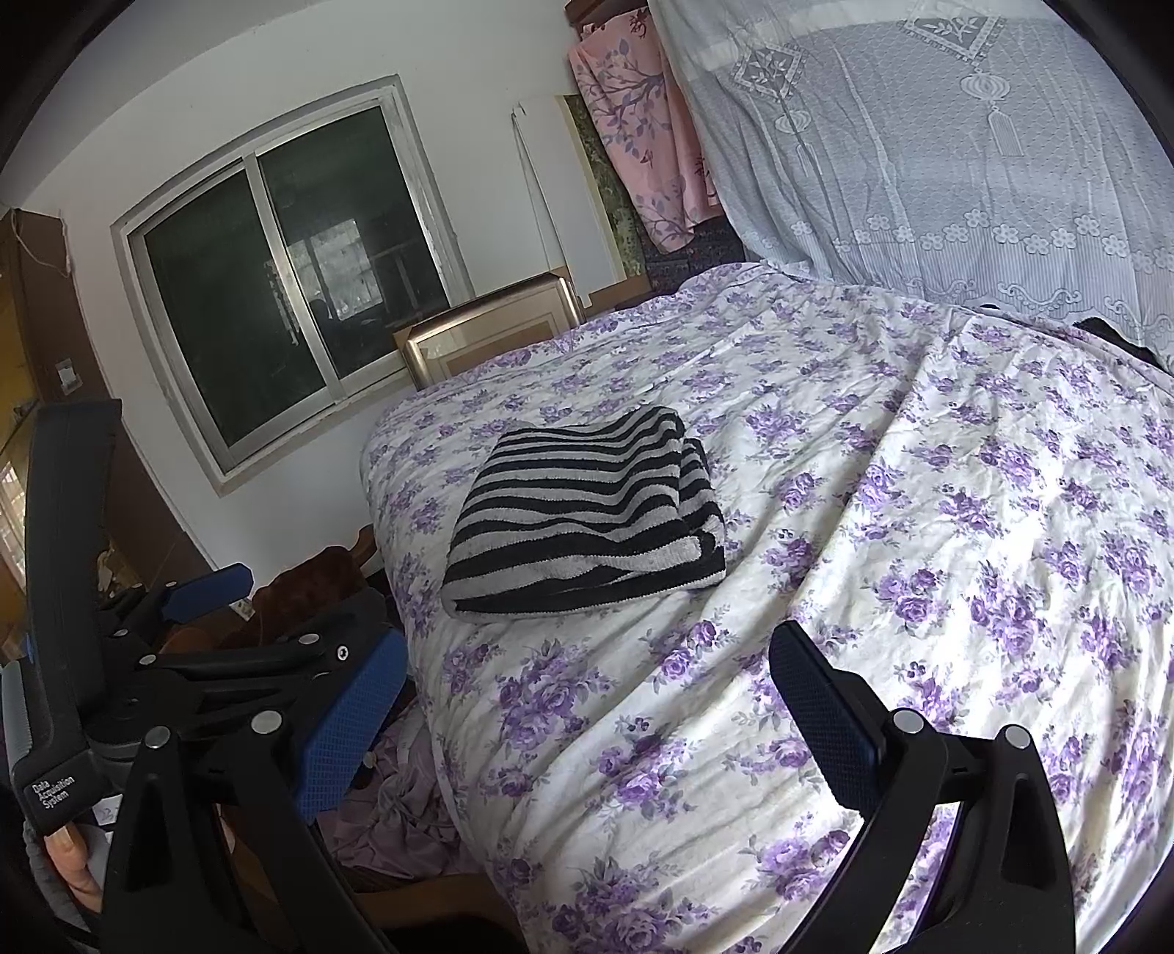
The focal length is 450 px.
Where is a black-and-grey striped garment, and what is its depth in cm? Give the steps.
Location: (588, 514)
Opposite edges: (450, 538), (714, 490)
Span in pixels = √((714 − 450)² + (538 − 490)²) = 268 px
Actual span ≈ 19.1 cm
Depth = focal length × actual span / span in pixels = 450 × 19.1 / 268 = 32.1 cm
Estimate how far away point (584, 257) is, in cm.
154.9
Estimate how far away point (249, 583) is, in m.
0.19
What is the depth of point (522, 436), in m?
0.45
